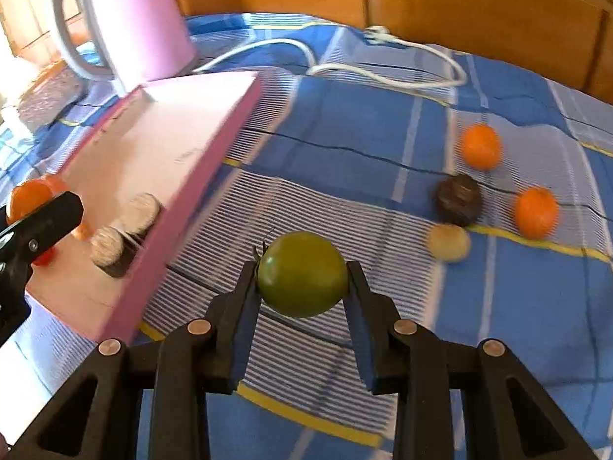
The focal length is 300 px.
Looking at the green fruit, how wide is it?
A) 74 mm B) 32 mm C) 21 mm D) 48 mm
B)
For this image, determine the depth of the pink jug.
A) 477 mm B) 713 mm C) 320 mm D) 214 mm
C)
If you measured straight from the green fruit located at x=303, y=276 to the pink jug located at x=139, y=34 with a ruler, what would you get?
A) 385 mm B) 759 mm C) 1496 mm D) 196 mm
A)
